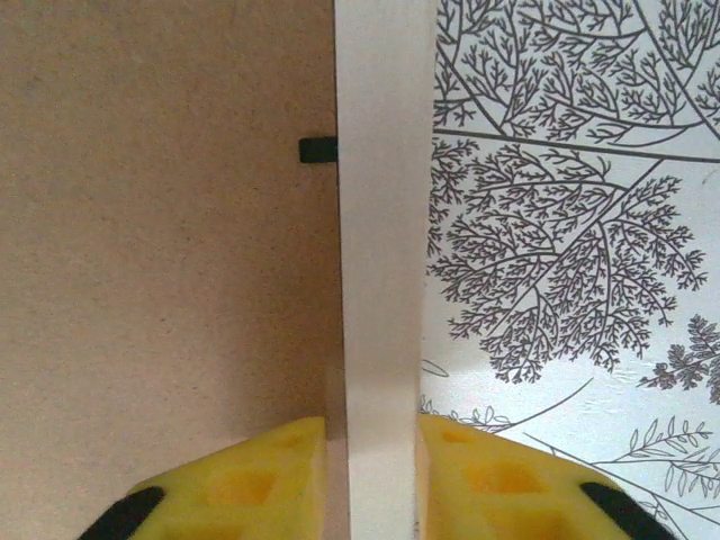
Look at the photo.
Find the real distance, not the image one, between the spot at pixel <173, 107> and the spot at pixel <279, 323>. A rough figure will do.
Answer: 5 centimeters.
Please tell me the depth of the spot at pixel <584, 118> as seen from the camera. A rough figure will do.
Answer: 9 centimeters.
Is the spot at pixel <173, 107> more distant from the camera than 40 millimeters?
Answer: Yes.
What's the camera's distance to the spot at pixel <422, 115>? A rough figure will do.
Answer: 8 centimeters.
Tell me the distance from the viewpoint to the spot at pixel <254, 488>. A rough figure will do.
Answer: 7 centimeters.
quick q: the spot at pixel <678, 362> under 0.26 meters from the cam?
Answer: Yes.
